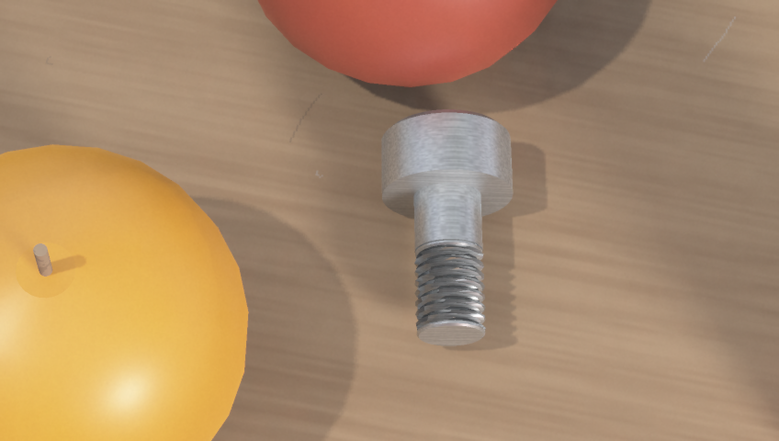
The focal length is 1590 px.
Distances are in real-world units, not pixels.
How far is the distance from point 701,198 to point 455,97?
66 mm

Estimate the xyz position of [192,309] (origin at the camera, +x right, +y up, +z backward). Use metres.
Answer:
(-0.038, -0.017, -0.304)

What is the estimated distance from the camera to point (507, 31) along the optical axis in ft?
1.165

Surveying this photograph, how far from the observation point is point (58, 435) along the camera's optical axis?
11.56 inches

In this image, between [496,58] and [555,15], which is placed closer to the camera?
[496,58]

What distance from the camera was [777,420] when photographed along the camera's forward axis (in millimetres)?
372

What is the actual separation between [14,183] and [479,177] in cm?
10.7

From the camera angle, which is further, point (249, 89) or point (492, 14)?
point (249, 89)

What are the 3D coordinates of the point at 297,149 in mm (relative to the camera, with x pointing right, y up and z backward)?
(-22, 17, -386)

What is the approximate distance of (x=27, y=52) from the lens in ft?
1.276

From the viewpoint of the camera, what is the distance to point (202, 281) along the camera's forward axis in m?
0.308

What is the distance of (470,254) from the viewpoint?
1.177 feet

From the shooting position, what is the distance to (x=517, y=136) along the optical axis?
39.4cm

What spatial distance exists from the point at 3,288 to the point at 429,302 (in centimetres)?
10.1

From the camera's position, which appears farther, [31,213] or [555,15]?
[555,15]

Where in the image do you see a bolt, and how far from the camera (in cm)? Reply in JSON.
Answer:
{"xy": [446, 210], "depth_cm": 35.9}

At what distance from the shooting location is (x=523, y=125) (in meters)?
0.395

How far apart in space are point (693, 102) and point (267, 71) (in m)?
0.108
